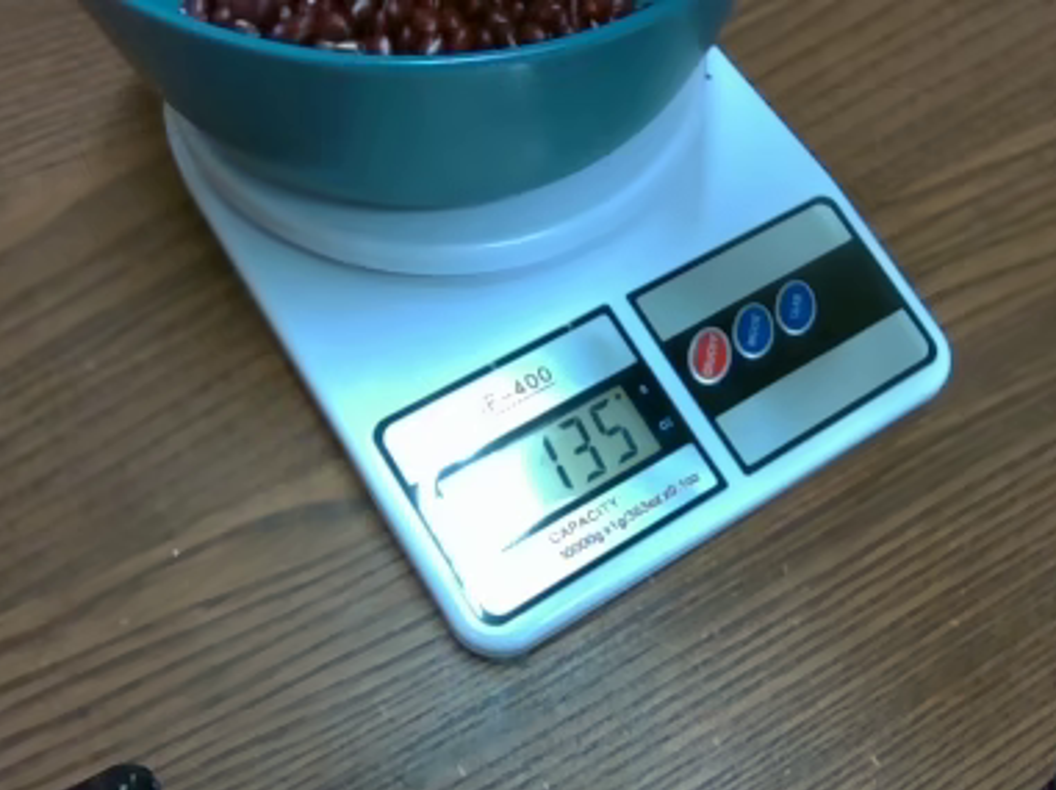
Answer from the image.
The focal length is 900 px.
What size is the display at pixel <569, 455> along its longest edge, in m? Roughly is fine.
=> 0.05 m
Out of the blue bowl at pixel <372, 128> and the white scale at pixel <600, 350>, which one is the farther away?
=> the white scale
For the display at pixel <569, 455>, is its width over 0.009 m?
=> yes
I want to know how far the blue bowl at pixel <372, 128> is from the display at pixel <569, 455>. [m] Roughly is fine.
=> 0.09 m
